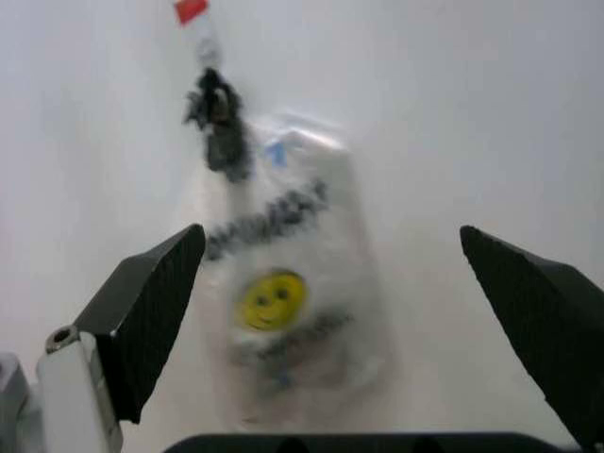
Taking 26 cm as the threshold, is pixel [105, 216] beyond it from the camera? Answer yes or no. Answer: yes
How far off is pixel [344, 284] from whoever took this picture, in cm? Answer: 45.6 cm or so.
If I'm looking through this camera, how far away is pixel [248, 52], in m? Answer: I'd estimate 0.427 m.
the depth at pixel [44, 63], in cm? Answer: Looks like 50.6 cm.
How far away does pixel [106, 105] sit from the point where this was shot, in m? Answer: About 0.499 m from the camera.
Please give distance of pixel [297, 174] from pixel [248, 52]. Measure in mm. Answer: It comes to 145 mm.
